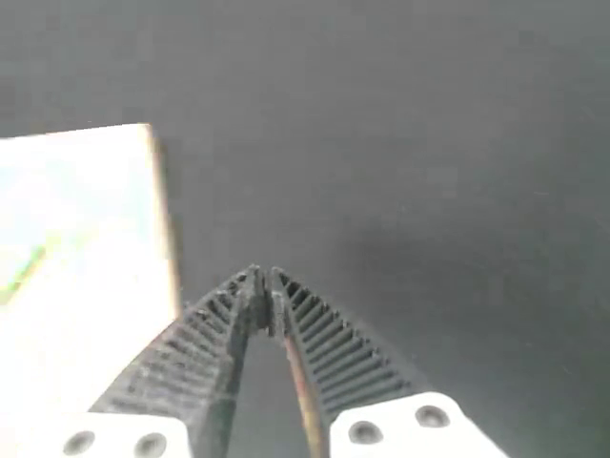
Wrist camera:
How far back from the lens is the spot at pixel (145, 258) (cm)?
Somewhere near 17.2 cm.
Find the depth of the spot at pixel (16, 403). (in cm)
16.9 cm.
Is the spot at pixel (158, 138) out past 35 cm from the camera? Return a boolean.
false
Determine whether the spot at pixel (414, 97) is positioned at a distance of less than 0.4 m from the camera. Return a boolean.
true
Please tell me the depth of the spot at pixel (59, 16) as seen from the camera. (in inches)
7.5 in.
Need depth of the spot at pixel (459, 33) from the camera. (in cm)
Maybe 18.8 cm.
